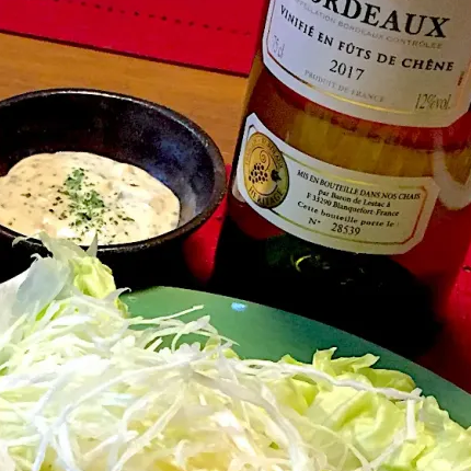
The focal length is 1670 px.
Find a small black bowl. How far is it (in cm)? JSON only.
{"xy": [87, 135], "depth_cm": 56.5}
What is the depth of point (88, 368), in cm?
46.1
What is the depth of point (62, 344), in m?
0.474
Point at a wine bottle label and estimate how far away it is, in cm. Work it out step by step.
Location: (330, 197)
Edges: (237, 164), (425, 229)
Size in pixels = sqrt((425 - 237)^2 + (229 - 164)^2) = 199 px
Actual size: about 5.7 cm
Depth = focal length * actual size / size in pixels = 1670 * 5.7 / 199 = 47.8 cm
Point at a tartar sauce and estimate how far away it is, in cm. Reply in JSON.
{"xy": [81, 199], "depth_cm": 54.5}
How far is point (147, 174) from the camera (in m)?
0.558
